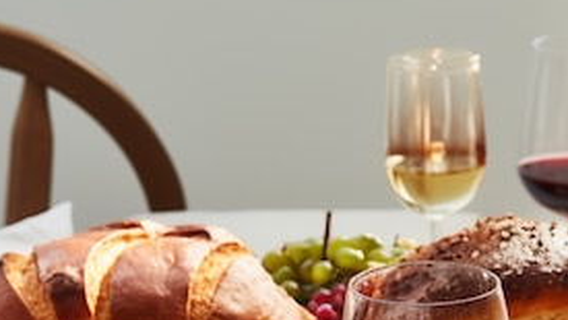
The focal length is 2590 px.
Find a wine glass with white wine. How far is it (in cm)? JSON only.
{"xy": [434, 131], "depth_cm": 183.3}
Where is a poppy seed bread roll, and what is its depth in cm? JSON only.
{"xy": [554, 288], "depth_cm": 165.7}
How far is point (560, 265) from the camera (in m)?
1.668
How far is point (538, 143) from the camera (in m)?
1.885
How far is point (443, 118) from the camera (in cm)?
183.3
